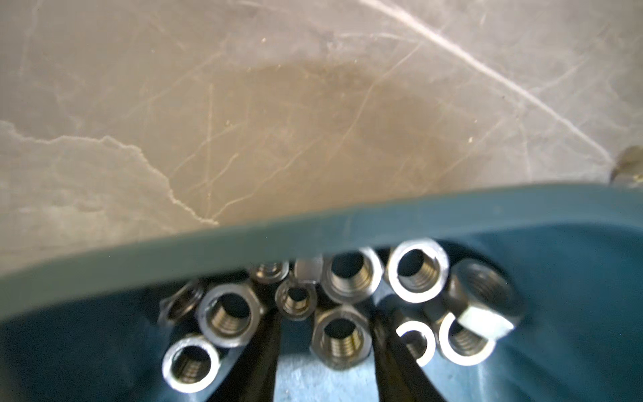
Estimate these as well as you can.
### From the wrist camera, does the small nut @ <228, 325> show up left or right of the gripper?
left

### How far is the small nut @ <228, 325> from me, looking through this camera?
8.9 centimetres

